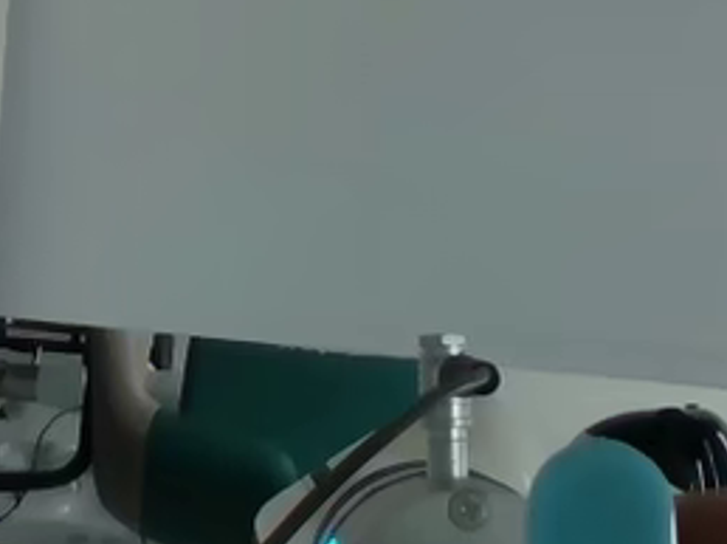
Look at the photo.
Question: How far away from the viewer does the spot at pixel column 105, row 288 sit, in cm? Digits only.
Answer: 84.1

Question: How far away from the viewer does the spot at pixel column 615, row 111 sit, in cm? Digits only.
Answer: 83.0

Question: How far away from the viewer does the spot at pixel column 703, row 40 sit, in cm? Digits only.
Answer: 82.8

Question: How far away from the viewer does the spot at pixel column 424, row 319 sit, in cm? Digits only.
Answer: 83.8

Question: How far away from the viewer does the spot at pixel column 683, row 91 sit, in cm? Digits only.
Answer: 82.9

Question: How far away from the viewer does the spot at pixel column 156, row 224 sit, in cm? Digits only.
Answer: 83.8

